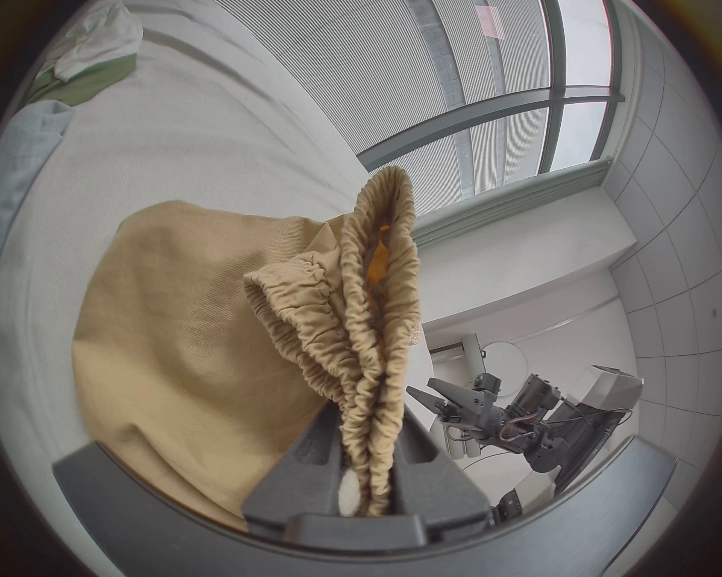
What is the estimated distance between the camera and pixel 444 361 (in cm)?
215.9

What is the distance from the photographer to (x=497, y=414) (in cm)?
21.5

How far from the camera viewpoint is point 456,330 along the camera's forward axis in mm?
2189

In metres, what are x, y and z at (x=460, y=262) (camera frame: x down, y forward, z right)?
(-0.261, 1.765, 0.976)

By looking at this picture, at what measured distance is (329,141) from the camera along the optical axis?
633 millimetres

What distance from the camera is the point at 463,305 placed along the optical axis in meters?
1.728

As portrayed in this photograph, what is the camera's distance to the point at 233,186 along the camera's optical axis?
209 millimetres

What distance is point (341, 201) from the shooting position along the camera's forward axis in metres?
0.529

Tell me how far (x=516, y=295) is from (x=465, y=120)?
5.122ft

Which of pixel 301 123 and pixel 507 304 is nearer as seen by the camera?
pixel 301 123

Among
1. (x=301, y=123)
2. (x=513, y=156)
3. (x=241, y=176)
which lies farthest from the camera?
(x=513, y=156)

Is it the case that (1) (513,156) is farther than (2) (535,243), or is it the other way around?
(2) (535,243)

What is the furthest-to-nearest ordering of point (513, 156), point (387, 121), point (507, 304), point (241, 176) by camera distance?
point (507, 304) > point (513, 156) > point (387, 121) > point (241, 176)

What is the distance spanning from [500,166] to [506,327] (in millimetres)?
1803

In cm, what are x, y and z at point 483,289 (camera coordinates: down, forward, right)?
(0.3, 165.9, 116.4)

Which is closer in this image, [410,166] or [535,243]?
[410,166]

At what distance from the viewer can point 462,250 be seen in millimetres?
1767

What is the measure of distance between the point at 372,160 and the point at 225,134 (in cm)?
114.6

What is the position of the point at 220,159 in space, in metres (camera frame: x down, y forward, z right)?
(-0.174, 0.195, -0.187)

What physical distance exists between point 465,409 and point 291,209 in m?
0.404

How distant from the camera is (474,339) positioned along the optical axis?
1.885 metres

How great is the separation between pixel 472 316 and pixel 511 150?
164.3cm

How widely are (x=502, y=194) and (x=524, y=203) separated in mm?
311
